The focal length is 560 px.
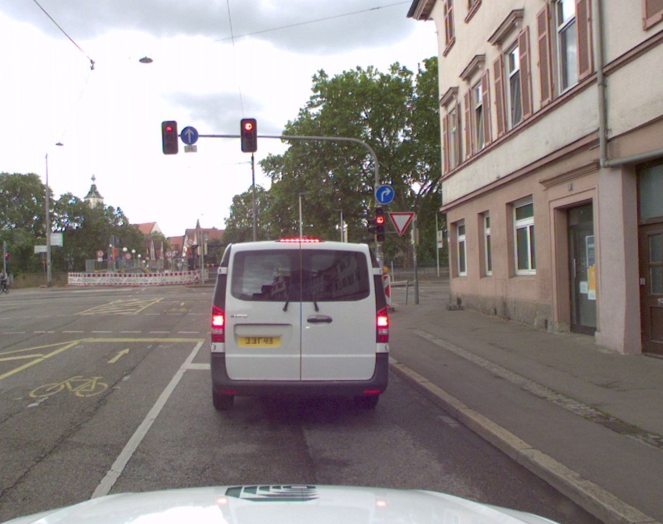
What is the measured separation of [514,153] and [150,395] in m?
10.7

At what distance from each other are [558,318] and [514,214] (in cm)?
356

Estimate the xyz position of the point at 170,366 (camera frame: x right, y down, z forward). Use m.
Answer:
(-2.60, 1.63, 8.53)

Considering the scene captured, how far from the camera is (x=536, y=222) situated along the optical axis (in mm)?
12937

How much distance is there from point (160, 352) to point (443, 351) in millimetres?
5142

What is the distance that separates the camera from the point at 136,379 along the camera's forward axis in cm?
763

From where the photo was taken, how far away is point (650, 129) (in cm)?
909

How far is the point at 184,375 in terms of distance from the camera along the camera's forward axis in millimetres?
7974

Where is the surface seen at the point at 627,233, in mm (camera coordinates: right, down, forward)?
(4706, -445, 9733)

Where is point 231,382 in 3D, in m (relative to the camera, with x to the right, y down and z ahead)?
(-1.03, 1.18, 5.41)

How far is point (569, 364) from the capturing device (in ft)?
28.8

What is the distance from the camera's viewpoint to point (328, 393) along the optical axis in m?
5.56

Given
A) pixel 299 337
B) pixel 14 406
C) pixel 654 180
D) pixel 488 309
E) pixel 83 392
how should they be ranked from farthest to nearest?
pixel 488 309 > pixel 654 180 > pixel 83 392 > pixel 14 406 > pixel 299 337

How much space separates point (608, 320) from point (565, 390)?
356 centimetres

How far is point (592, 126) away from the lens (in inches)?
415

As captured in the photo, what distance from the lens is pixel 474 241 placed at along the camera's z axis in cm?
1713

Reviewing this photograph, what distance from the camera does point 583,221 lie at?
479 inches

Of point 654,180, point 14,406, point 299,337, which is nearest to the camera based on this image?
point 299,337

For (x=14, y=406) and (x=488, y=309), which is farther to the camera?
(x=488, y=309)

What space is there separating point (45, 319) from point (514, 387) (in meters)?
14.1

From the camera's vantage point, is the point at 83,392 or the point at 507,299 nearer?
the point at 83,392

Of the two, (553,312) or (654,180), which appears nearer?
(654,180)

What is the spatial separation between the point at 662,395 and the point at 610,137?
4.78 meters
